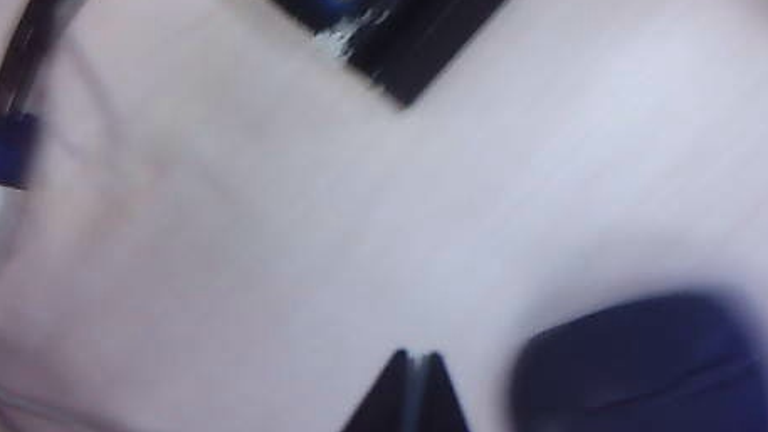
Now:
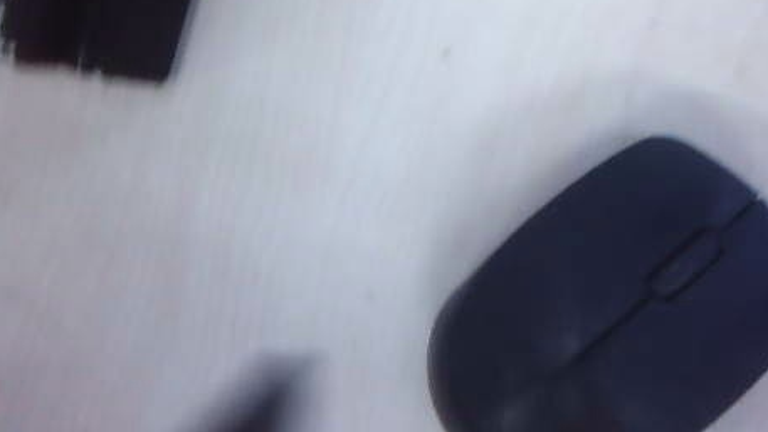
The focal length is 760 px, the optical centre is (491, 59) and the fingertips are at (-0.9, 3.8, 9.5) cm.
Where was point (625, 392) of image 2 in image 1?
out of view
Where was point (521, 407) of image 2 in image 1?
[562, 426]
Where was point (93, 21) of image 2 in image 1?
[391, 57]
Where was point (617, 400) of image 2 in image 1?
out of view
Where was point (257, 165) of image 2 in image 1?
[437, 191]
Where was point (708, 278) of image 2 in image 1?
[712, 393]
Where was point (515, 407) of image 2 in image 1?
[558, 424]
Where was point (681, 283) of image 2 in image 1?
[691, 391]
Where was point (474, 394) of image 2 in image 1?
[533, 406]
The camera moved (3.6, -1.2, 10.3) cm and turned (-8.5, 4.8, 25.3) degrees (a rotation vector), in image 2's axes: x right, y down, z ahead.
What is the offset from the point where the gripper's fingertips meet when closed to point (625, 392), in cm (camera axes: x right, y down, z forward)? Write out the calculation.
Match in image 1: out of view, so can't triangulate
Depth ~ 16.7 cm
Right of the camera = (x - centre x) * depth / focal length = (625 - 491) * 16.7 / 760 = 2.9 cm
Down from the camera = (y - centre y) * depth / focal length = (392 - 59) * 16.7 / 760 = 7.3 cm
From the fingertips = (right, down, depth) - fingertips = (2.9, 7.3, 16.7) - (-0.9, 3.8, 9.5) = (3.8, 3.5, 7.2) cm
Would closing now pinch that exact spot? no
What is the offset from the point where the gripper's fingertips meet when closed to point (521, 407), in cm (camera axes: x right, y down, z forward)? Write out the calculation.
Match in image 1: (562, 426)
Lens distortion: small
Without the rotation = (562, 426) rotated by (8.5, -4.8, -25.3) degrees = (615, 249)
Shift in y = 249 - 407 = -158 px
Pixels from centre = 249 - 59 = 190 px
Depth = (focal length * move down - pixels from centre * move ahead) / shift = (760 * (-1.2) - 190 * 10.3) / (-158) = (-912 - 1957) / (-158) = -2869 / (-158) = 18.2 cm
Right of the camera = (x - centre x) * depth / focal length = (521 - 491) * 18.2 / 760 = 0.7 cm
Down from the camera = (y - centre y) * depth / focal length = (407 - 59) * 18.2 / 760 = 8.3 cm
From the fingertips = (right, down, depth) - fingertips = (0.7, 8.3, 18.2) - (-0.9, 3.8, 9.5) = (1.6, 4.5, 8.7) cm
Would closing now pinch that exact spot? no
